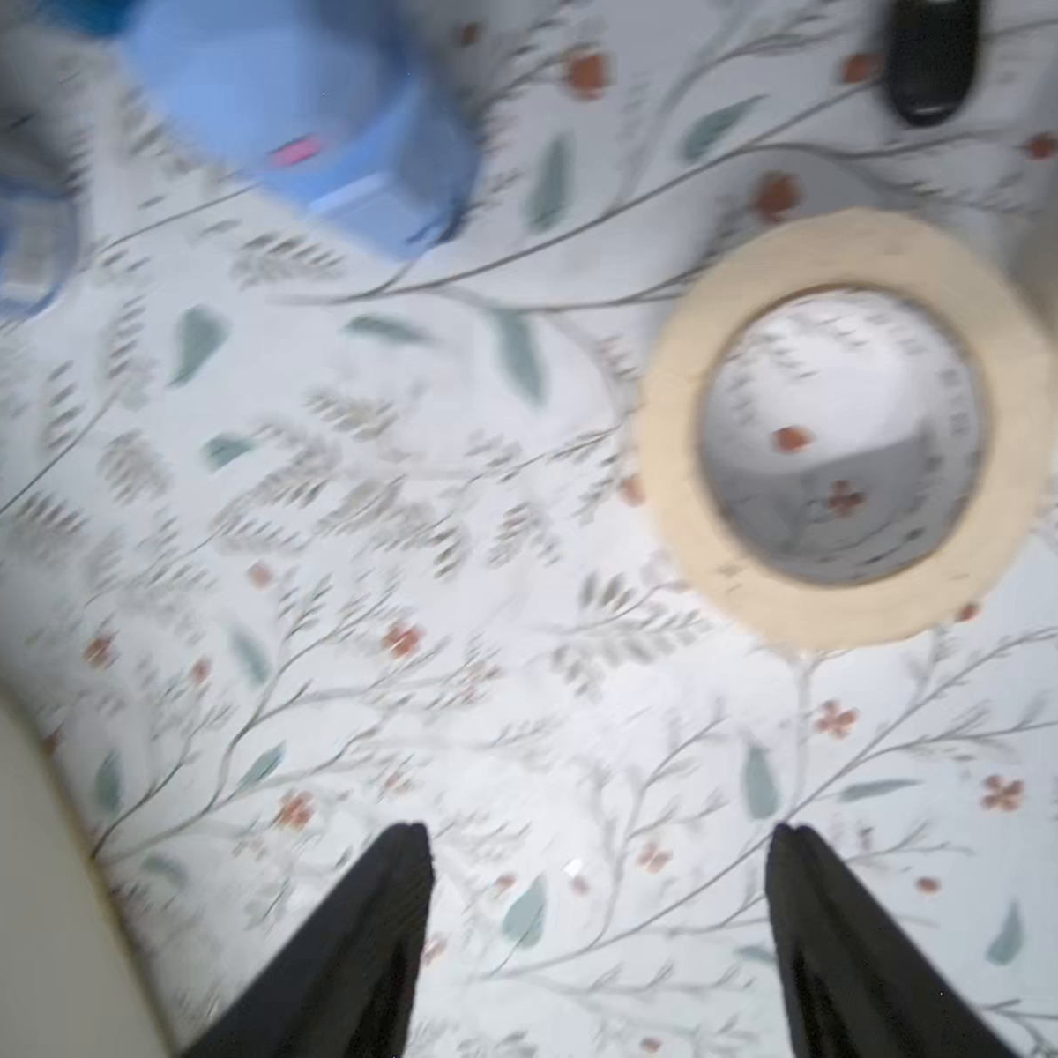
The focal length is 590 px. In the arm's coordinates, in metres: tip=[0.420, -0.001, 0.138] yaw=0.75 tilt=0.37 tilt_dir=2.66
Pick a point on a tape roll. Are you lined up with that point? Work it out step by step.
Tape roll: pixel (862, 277)
Where the gripper would land: (652, 623)
Gap right in the picture ≈ 0.058 m
Gap up in the picture ≈ 0.105 m
Picture right, in the arm's axes = (cos(yaw), sin(yaw)) = (cos(0.75), sin(0.75)) = (0.732, 0.682)
Picture up, in the arm's axes = (-sin(yaw), cos(yaw)) = (-0.682, 0.732)
Move = gap right × picture right + gap up × picture up = 0.058 × (0.732, 0.682) + 0.105 × (-0.682, 0.732) = (-0.029, 0.116) m
Goal = tip + move = (0.420, -0.001) + (-0.029, 0.116) = (0.391, 0.115) m
Length of the move = √((-0.029)² + 0.116²) = 0.120 m
Lined up (within 0.02 m)? 0.120 ≥ 0.02, so no
